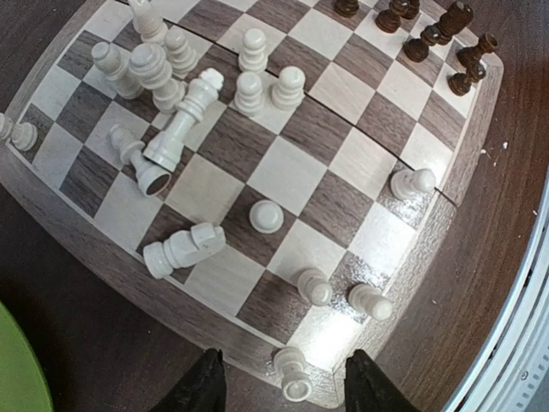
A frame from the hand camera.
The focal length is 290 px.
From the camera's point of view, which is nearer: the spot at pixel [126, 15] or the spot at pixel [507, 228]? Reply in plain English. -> The spot at pixel [126, 15], I think.
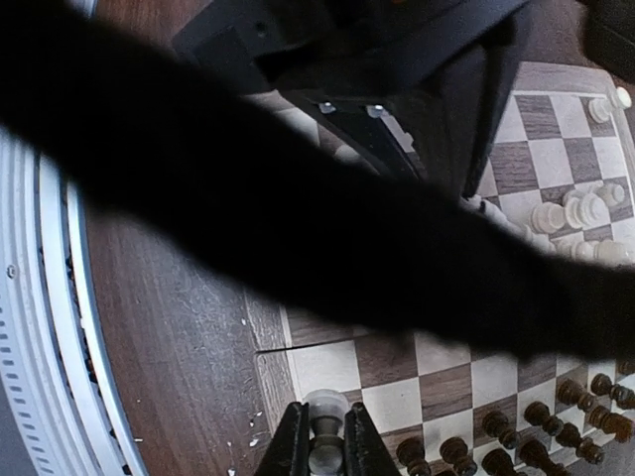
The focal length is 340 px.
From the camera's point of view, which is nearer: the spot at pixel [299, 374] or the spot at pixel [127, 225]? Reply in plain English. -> The spot at pixel [299, 374], I think.
